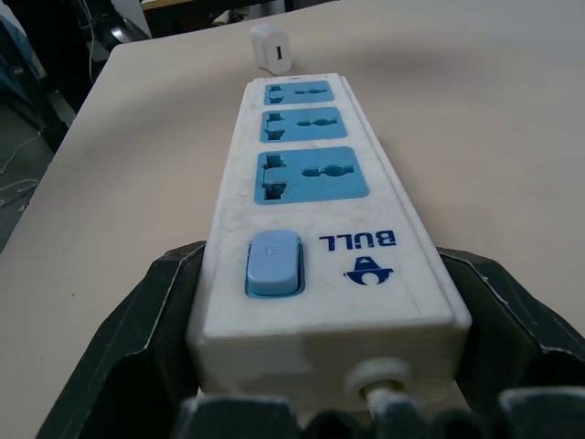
- Checking: how far is the switch from my camera right now?
- 0.074 meters
- What's the z-distance of the charger from the camera?
- 0.306 meters
- Estimate how far point (x=378, y=317) lies from point (x=51, y=178) in the physical scene.
- 0.252 meters
